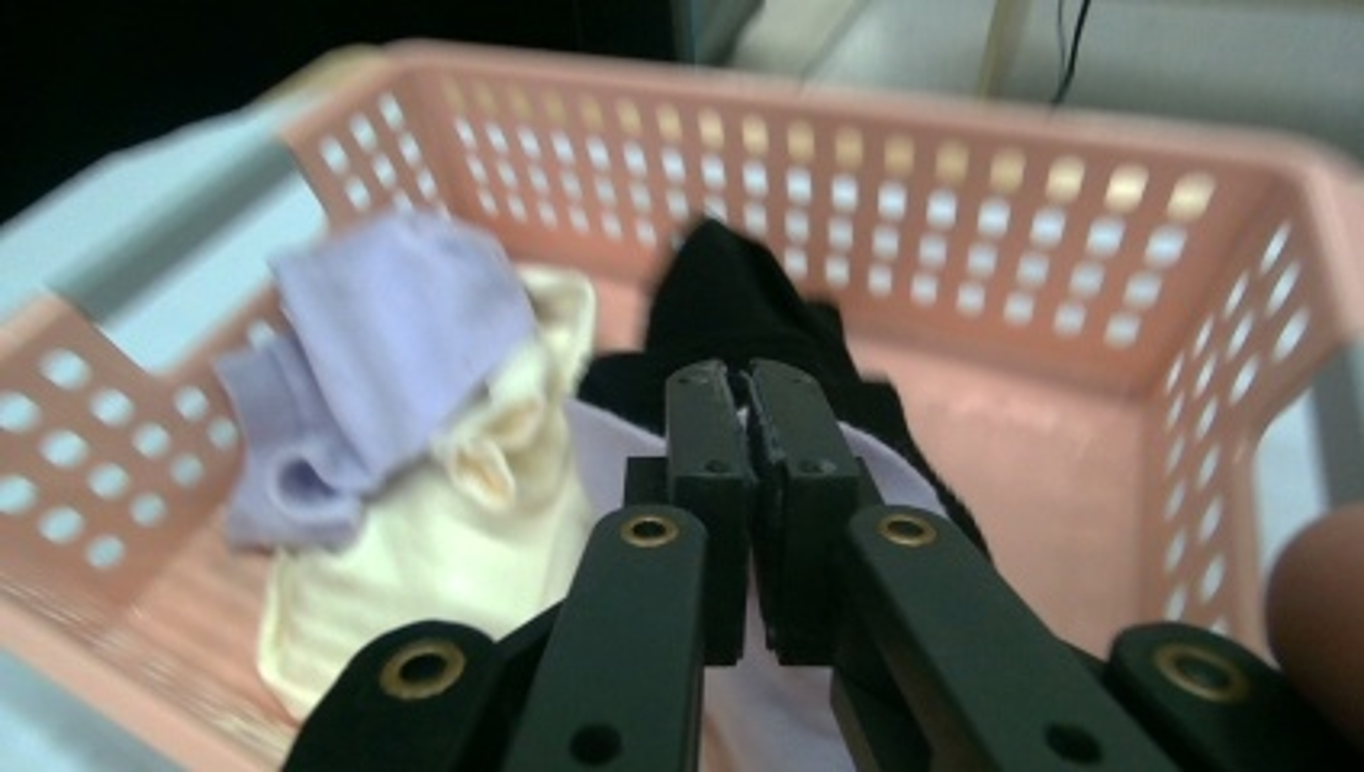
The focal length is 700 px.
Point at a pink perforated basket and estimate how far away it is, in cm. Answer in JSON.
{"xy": [1085, 268], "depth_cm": 20.4}
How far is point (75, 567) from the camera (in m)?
0.194
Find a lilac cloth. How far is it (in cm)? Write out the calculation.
Position in the image: (403, 300)
Edges: (232, 494), (467, 225)
Size in the image = sqrt((467 - 232)^2 + (494 - 225)^2) = 357 px
True size: about 11.5 cm
Depth = focal length * true size / size in the image = 700 * 11.5 / 357 = 22.5 cm
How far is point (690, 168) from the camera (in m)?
0.238
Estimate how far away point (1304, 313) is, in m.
0.146
